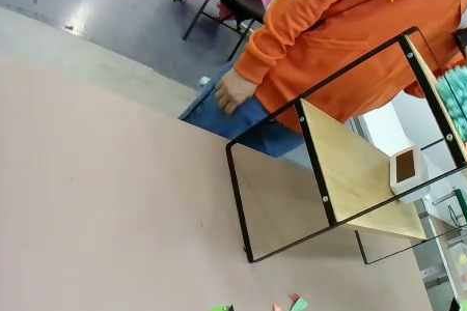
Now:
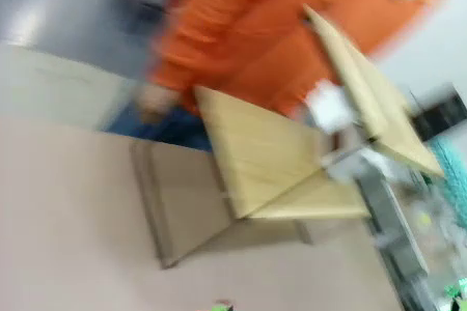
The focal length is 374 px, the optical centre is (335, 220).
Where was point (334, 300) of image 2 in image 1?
out of view
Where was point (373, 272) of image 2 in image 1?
[419, 300]
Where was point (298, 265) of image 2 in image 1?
[358, 281]
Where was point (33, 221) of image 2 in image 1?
[133, 193]
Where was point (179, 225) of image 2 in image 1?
[262, 224]
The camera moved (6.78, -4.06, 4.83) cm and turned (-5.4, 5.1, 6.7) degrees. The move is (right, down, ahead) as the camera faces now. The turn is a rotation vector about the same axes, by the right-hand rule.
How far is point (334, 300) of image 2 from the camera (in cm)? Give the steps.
Match in image 1: out of view, so can't triangulate
Depth by eye ~ 85.3 cm
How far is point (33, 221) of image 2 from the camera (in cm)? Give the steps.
Match in image 1: (133, 193)
Lens distortion: too large to triangulate
Depth by eye ~ 34.6 cm
